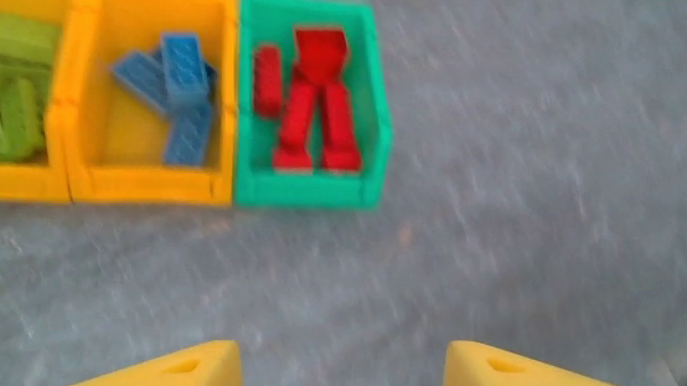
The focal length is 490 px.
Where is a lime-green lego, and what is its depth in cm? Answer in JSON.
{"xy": [0, 32], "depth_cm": 39.5}
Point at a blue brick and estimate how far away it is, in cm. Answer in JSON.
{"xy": [187, 140], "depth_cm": 41.2}
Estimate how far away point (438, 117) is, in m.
0.51
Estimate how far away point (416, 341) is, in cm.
40.4
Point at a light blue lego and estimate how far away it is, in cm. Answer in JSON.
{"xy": [182, 60], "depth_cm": 41.7}
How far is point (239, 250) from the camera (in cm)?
40.8
